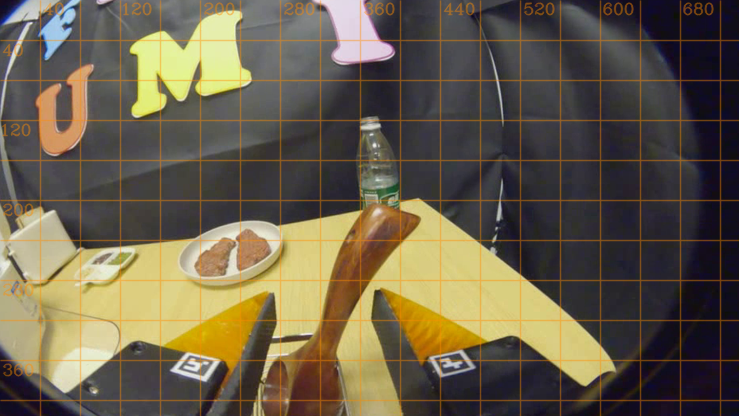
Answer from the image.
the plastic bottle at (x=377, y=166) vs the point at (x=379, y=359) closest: point at (x=379, y=359)
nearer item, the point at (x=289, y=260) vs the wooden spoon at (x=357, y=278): wooden spoon at (x=357, y=278)
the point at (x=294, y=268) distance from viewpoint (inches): 14.4
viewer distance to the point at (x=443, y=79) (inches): 24.4
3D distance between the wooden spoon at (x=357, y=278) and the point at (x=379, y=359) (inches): 6.5
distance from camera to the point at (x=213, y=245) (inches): 16.5
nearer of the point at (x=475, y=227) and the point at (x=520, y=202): point at (x=520, y=202)
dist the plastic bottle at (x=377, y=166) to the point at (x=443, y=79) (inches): 19.1
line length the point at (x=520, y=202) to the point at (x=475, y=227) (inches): 7.5
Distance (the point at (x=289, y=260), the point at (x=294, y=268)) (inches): 1.1
